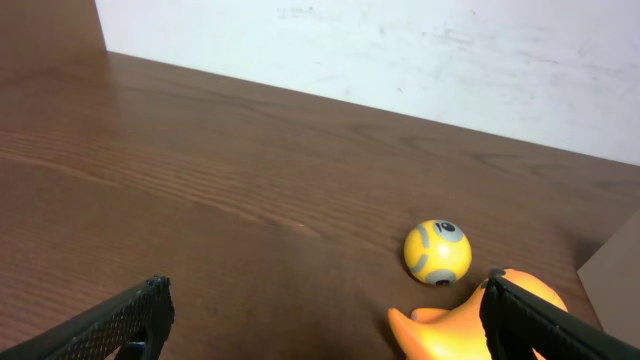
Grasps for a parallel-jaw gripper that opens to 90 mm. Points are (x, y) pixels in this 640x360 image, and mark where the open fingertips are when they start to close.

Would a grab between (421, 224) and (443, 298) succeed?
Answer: Yes

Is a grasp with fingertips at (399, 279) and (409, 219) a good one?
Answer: No

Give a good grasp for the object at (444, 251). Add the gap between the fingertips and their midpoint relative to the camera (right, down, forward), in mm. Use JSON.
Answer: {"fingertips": [[395, 235], [478, 280]], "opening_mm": 79, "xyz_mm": [102, 69, 293]}

